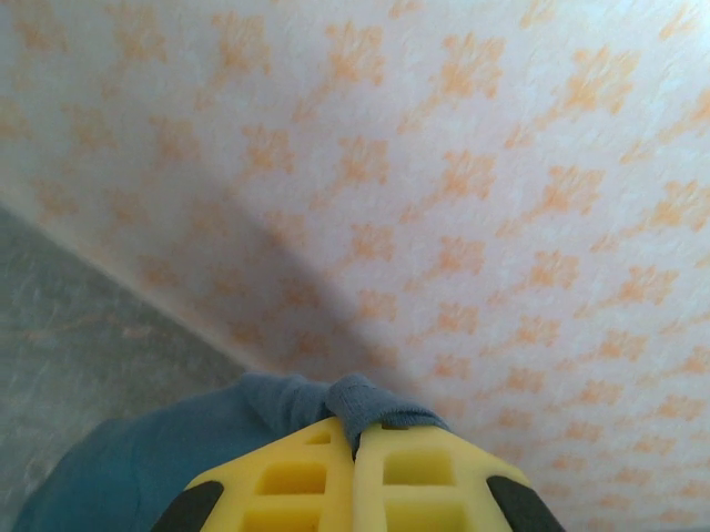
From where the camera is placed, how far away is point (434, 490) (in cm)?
6.0

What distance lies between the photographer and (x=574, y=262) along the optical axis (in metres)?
0.43

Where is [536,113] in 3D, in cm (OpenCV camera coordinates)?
(15.0, -12.3, 34.8)

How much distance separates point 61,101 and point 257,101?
20.4 cm

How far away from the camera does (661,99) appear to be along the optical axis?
1.068 feet

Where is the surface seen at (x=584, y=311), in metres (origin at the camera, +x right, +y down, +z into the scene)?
(0.255, 0.049, 0.472)

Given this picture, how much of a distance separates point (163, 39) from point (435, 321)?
1.312ft

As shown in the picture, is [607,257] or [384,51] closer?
[384,51]

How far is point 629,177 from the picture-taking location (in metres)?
0.37

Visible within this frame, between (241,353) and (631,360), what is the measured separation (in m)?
0.50

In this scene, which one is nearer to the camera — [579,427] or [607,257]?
[607,257]

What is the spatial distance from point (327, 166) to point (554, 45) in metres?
0.21

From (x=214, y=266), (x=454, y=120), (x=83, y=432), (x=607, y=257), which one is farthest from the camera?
(x=214, y=266)

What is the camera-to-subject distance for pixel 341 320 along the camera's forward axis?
0.55 m

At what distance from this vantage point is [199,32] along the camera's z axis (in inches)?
14.03

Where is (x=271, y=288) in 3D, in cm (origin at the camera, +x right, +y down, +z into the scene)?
(-9.7, 2.7, 53.9)

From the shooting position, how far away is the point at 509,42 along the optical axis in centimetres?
31.9

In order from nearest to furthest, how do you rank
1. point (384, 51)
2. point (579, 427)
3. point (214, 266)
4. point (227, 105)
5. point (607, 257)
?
point (384, 51)
point (227, 105)
point (607, 257)
point (214, 266)
point (579, 427)

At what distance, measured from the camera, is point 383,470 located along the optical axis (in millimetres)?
68

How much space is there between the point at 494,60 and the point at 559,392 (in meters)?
0.43

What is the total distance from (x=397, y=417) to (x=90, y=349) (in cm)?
51.7

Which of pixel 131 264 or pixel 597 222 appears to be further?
pixel 131 264

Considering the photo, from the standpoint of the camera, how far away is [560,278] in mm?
450
